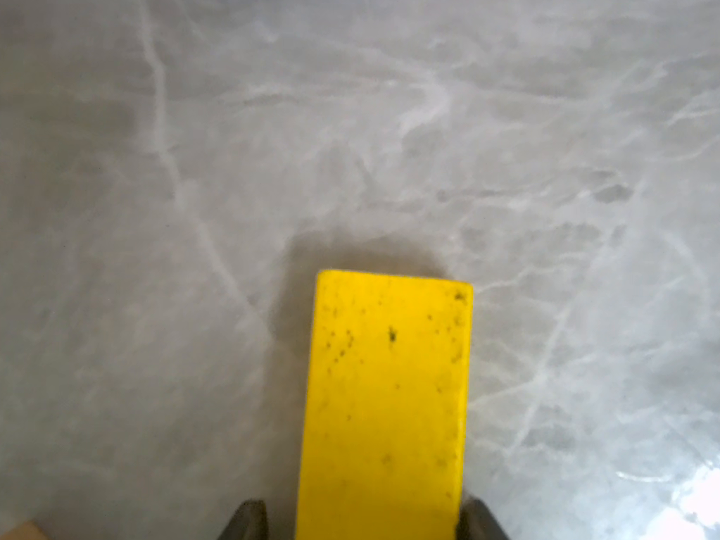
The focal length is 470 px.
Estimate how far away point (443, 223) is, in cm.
10.3
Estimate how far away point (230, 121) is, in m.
0.107
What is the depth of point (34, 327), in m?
0.106
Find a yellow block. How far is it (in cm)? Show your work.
Position in the image: (383, 452)
Opposite edges: (299, 480), (460, 492)
Apparent size = √((460 − 299)² + (492 − 480)²) = 161 px
Actual size ≈ 2.9 cm
Distance from the camera = focal length × actual size ÷ apparent size = 470 × 2.9 ÷ 161 = 8.5 cm
